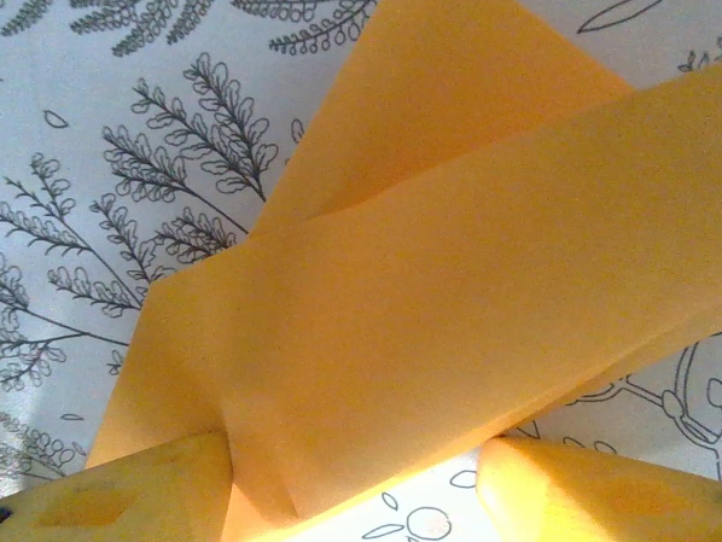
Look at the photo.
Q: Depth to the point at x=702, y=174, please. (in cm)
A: 6.4 centimeters.
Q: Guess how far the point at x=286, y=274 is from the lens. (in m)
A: 0.080 meters.
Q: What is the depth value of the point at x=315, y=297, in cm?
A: 7.9 centimeters.
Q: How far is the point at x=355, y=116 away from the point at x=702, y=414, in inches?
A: 3.1 inches.
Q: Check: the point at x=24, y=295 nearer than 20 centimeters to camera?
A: Yes.
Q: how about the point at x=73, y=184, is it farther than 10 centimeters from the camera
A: No.
